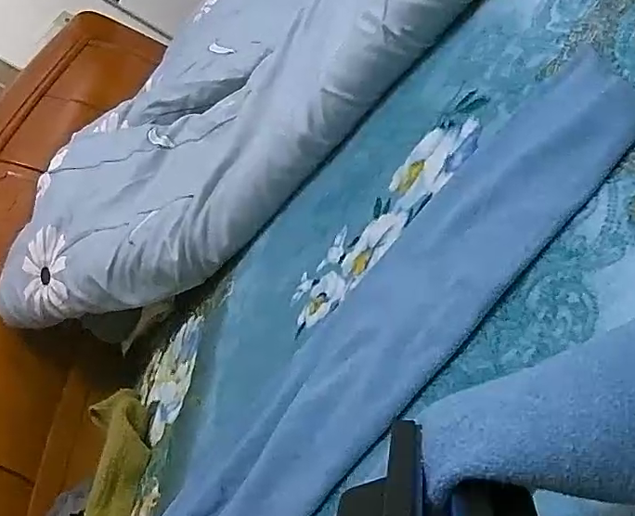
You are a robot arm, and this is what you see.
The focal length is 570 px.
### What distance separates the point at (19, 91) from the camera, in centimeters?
About 134.9 centimeters

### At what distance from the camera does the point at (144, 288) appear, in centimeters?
About 84.7 centimeters

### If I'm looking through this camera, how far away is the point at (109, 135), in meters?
About 1.017 meters

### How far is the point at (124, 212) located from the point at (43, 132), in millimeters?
About 618 millimeters

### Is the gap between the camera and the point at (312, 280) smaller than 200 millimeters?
Nope

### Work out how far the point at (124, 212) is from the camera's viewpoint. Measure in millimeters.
About 893 millimeters

